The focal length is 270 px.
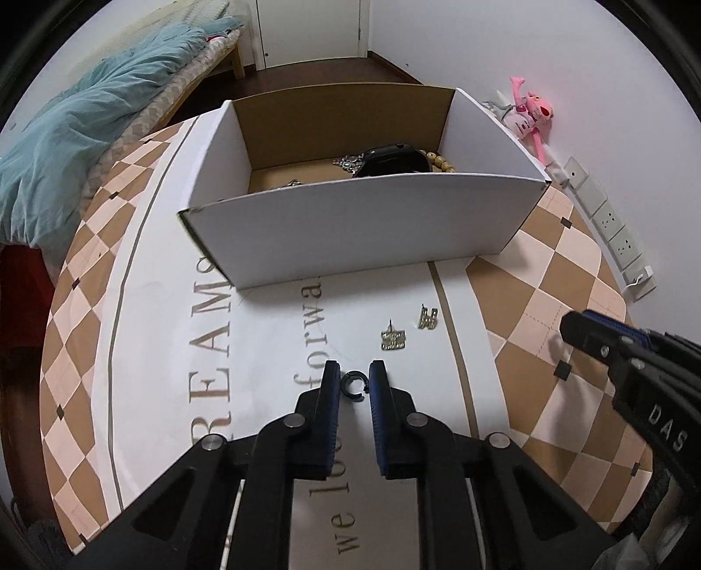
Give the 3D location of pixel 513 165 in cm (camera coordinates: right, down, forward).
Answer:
(9.8, -8.0, 12.8)

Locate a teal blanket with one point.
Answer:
(82,131)

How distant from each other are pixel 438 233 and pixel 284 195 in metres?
0.084

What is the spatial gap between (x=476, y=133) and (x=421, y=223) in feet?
0.336

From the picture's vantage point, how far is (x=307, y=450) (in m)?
0.070

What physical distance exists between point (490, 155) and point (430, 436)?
173mm

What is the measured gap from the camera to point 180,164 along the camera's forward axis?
21.5 centimetres

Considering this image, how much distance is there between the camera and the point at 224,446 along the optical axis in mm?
65

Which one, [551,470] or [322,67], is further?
[322,67]

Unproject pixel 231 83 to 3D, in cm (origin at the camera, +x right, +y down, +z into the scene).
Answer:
(-91.3, -161.2, 138.7)

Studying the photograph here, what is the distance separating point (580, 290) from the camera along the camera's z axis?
15.7 centimetres

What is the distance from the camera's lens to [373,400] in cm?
9.8

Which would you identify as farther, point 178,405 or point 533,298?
point 533,298

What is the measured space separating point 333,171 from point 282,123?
0.057m

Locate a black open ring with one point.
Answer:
(353,386)

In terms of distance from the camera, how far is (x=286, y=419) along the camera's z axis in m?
0.078

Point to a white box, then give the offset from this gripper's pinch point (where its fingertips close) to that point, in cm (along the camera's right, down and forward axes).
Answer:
(364, 232), offset (0.6, -6.6, -0.5)

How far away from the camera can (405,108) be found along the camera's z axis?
170mm

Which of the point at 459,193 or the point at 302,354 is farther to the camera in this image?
the point at 302,354

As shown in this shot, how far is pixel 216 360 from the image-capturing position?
0.133m
